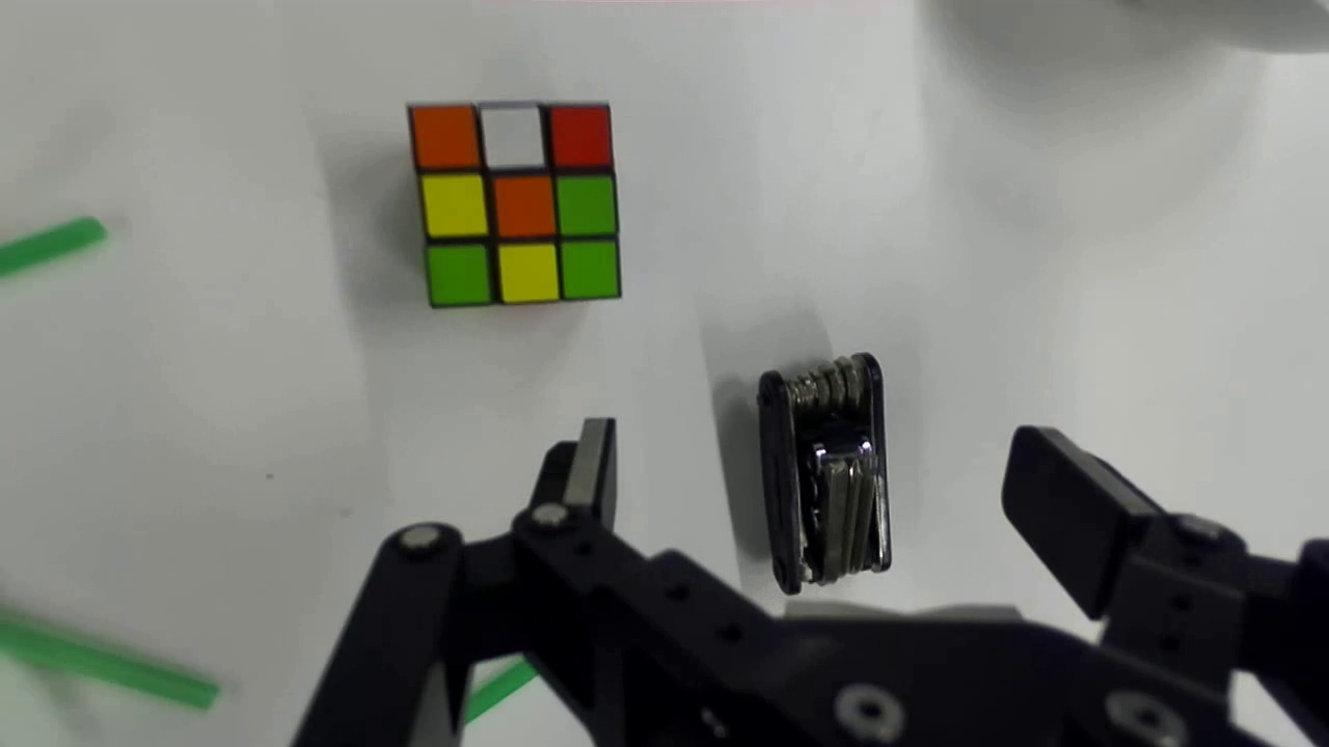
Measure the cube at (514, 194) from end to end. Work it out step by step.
True size ≈ 5.3 cm
Edge pixels: (509, 103), (520, 303)
Size in the image = √((520 - 509)² + (303 - 103)²) = 200 px
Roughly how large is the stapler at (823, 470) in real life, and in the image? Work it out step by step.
True size ≈ 8.3 cm
Edge pixels: (818, 366), (830, 583)
Size in the image = √((830 - 818)² + (583 - 366)²) = 217 px
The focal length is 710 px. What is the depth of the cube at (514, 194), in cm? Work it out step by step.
Distance = focal length · true size / size in the image = 710 · 5.3 / 200 = 18.8 cm
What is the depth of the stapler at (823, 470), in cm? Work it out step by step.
Distance = focal length · true size / size in the image = 710 · 8.3 / 217 = 27.2 cm
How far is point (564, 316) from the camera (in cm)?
25.4
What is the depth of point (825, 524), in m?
0.26
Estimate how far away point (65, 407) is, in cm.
22.6
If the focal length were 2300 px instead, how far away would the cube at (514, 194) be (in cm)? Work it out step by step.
Distance = focal length · true size / size in the image = 2300 · 5.3 / 200 = 61.0 cm
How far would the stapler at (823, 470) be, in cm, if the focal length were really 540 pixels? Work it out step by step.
Distance = focal length · true size / size in the image = 540 · 8.3 / 217 = 20.7 cm
